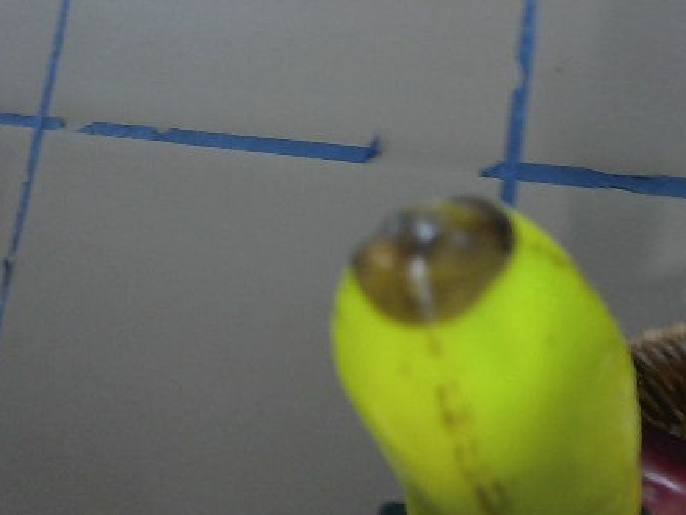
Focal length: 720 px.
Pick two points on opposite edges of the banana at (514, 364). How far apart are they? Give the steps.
Actual size ≈ 5.3 cm
Opposite edges: (335, 364), (631, 364)
Apparent size = 631 − 335 = 296 px
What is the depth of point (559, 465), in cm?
11.6
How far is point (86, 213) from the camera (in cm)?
52.8
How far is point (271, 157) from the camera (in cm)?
46.5
